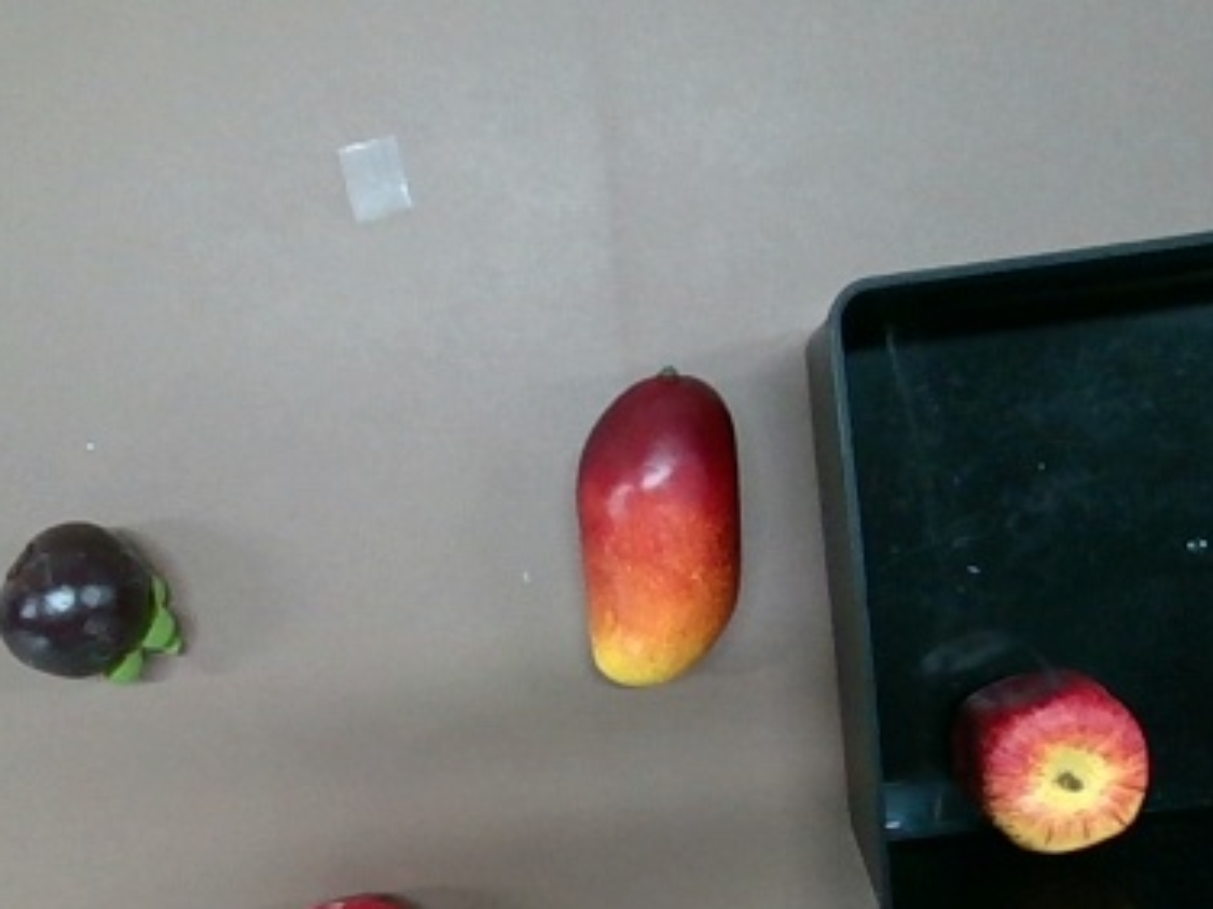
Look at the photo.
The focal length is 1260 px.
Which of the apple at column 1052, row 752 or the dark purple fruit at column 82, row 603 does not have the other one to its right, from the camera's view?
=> The apple.
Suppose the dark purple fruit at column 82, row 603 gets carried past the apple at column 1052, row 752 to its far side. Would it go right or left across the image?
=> Right.
